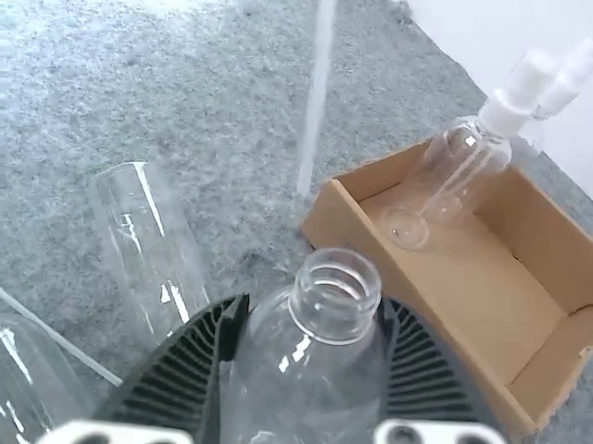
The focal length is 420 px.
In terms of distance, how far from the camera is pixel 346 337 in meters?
0.113

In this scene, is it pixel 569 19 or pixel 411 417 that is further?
pixel 569 19

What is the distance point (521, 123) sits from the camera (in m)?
0.212

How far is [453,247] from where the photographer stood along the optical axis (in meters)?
0.310

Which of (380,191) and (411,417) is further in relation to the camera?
(380,191)

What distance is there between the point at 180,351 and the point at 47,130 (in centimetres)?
21.9

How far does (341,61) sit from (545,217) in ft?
0.757

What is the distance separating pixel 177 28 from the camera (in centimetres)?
35.1

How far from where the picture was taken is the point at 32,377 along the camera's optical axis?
0.594 ft

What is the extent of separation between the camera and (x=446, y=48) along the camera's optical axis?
486mm

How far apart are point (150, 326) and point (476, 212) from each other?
0.257 meters

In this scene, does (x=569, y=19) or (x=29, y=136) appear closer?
(x=29, y=136)

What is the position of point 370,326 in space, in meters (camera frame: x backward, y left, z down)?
(-0.116, -0.018, 0.029)

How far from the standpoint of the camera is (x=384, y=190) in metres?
0.317

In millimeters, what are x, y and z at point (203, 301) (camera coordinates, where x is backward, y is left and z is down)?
(-225, 55, 42)

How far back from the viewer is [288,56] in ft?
1.248

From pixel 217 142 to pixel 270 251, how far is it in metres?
0.092
